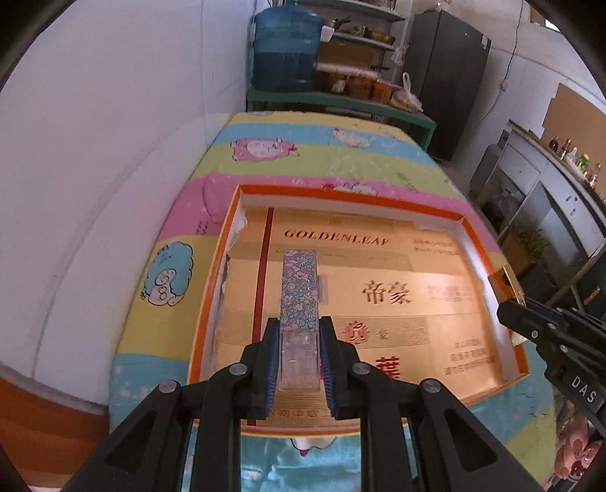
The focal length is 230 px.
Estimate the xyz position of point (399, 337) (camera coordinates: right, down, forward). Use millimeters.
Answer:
(84, 62, 177)

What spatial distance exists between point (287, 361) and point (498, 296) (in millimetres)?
249

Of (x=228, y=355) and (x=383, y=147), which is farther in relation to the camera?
(x=383, y=147)

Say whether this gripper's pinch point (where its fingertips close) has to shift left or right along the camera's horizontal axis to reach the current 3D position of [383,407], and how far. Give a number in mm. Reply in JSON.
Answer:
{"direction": "right", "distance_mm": 26}

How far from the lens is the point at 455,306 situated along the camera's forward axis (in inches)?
7.84

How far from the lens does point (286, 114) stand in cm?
53.0

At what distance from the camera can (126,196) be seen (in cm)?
16.7

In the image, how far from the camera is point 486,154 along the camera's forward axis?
114.2 cm

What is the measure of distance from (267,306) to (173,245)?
0.126 m

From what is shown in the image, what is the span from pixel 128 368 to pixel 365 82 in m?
1.096

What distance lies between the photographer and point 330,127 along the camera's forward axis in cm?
48.1

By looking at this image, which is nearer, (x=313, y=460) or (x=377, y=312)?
(x=313, y=460)

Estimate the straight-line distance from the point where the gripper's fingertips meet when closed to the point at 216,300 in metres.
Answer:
0.077

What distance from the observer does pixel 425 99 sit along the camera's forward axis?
131.6 cm

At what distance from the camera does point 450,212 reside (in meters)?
0.259

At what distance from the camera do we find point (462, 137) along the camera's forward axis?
1590mm

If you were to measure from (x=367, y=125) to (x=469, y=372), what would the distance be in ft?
2.030

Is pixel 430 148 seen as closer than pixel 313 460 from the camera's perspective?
No

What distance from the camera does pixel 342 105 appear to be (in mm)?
737

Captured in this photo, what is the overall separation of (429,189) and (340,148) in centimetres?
18.3

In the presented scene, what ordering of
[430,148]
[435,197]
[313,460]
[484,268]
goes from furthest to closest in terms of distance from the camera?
[430,148], [435,197], [484,268], [313,460]

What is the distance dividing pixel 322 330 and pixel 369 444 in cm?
6.3

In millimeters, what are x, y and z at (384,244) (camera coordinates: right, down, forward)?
(92, -22, 243)

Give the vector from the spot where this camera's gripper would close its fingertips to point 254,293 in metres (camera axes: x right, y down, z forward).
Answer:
(-0.037, -0.011, 0.056)

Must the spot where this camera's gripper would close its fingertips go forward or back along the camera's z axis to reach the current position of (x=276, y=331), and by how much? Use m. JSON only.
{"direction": "back", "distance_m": 0.024}

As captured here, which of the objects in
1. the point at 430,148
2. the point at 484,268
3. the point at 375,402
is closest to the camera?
the point at 375,402

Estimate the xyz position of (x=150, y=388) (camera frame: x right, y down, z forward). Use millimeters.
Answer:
(-114, 95, 132)
